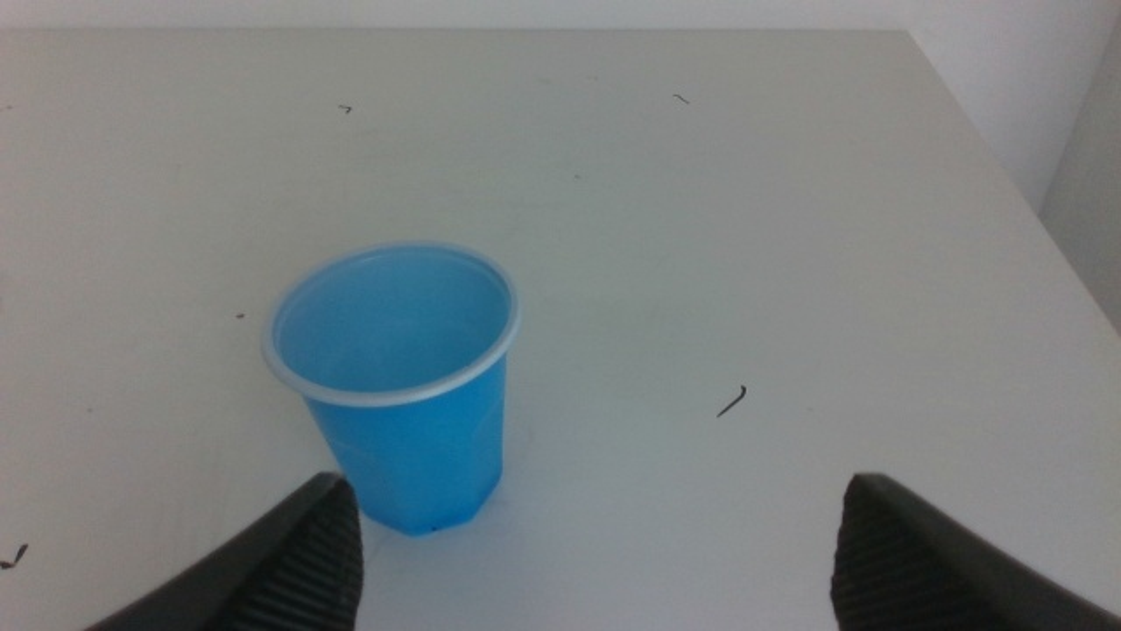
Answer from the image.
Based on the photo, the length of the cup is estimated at 9.1 cm.
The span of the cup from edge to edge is 6.4 cm.
